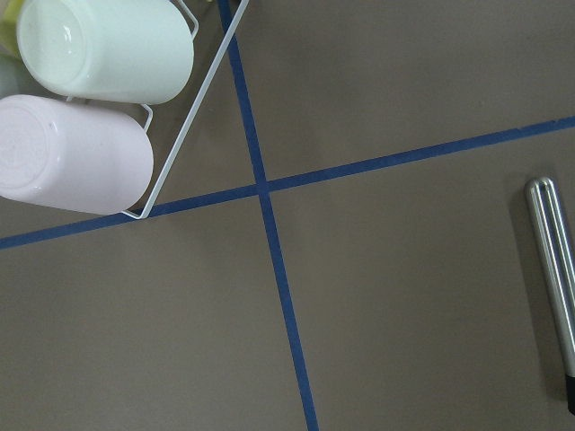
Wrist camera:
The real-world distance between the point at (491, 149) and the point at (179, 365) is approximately 34.4 cm.
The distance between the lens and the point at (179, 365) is 38.5 cm.
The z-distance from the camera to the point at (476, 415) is 37.8 cm.
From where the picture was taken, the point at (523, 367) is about 37.5 cm away.
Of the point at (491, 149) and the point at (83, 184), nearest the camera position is the point at (83, 184).
